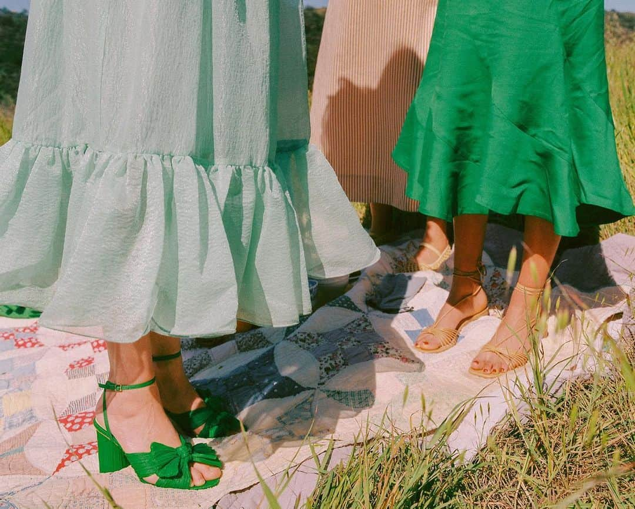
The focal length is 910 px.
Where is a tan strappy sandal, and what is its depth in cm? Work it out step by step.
Location: (507, 353)
Edge pixels: (493, 378), (547, 281)
Size in the image = √((547 − 493)² + (378 − 281)²) = 111 px
True size ≈ 20.2 cm
Distance = focal length × true size ÷ size in the image = 910 × 20.2 ÷ 111 = 165.6 cm
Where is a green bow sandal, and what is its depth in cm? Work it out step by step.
Location: (156, 456)
Edge pixels: (93, 424), (217, 484)
Size in the image = √((217 − 93)² + (484 − 424)²) = 138 px
True size ≈ 20.3 cm
Distance = focal length × true size ÷ size in the image = 910 × 20.3 ÷ 138 = 133.9 cm
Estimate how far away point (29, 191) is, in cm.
126.1
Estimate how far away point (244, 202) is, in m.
1.253
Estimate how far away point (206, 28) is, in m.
1.215
